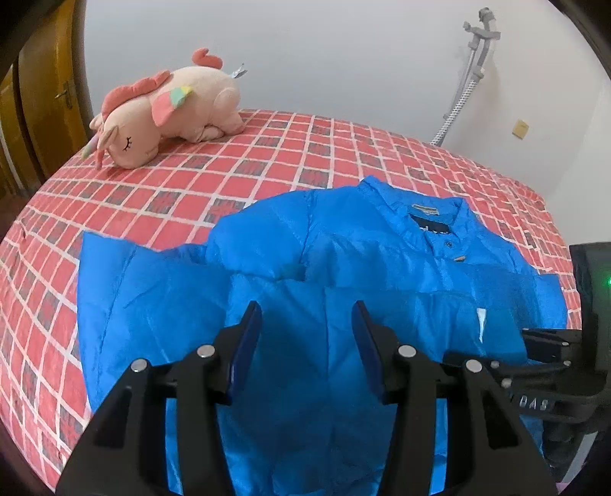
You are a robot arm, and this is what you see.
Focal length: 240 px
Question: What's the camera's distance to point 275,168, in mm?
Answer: 323 mm

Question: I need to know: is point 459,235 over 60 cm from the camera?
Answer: No

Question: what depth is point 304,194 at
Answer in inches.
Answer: 9.8 in

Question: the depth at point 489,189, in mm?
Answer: 409 mm

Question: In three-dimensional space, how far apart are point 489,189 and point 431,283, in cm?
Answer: 42.2 cm

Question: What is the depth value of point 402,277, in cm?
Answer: 18.5 cm

